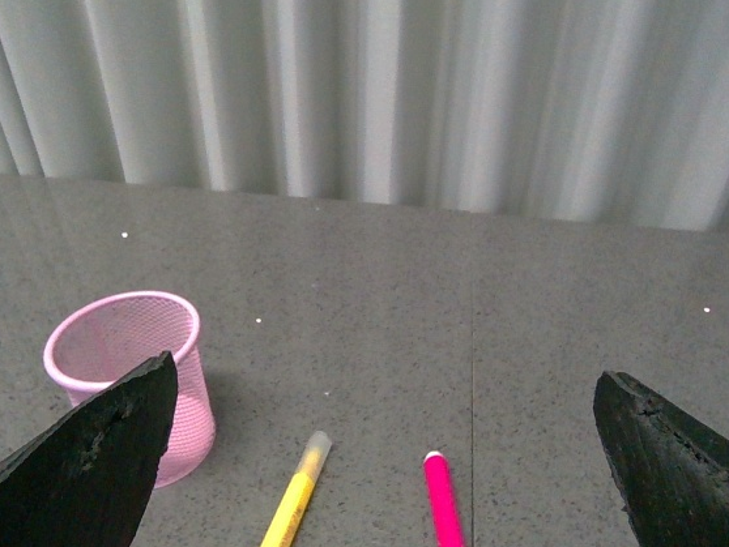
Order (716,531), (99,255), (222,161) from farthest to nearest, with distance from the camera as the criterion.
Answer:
(222,161)
(99,255)
(716,531)

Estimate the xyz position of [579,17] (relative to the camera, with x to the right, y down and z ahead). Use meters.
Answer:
(0.234, -0.279, 0.566)

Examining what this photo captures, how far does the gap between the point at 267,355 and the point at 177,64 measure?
17.76 inches

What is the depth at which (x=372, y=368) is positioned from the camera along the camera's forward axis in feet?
1.392

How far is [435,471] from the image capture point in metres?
0.329

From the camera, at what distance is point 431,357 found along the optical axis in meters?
0.437

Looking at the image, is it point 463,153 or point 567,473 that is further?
point 463,153

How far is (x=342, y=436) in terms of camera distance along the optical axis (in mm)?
364

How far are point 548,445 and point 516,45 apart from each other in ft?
1.417

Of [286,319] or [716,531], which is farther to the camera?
[286,319]

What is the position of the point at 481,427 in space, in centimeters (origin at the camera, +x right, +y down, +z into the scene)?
(8.3, 11.0, 37.5)

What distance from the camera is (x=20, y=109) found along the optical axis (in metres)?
0.716

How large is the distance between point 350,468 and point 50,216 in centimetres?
52.9

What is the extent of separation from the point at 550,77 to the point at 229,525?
566 mm

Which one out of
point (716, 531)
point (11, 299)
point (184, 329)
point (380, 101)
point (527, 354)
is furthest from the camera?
point (380, 101)

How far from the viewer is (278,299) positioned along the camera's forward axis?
49.9cm

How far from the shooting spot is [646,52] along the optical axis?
22.12 inches

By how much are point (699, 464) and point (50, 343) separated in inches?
12.44

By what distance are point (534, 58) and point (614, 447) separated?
0.589 metres

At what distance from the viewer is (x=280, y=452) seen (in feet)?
1.154

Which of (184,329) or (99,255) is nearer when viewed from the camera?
(184,329)

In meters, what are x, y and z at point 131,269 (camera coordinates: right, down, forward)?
(-0.247, -0.004, 0.540)

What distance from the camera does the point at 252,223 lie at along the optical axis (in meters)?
0.634
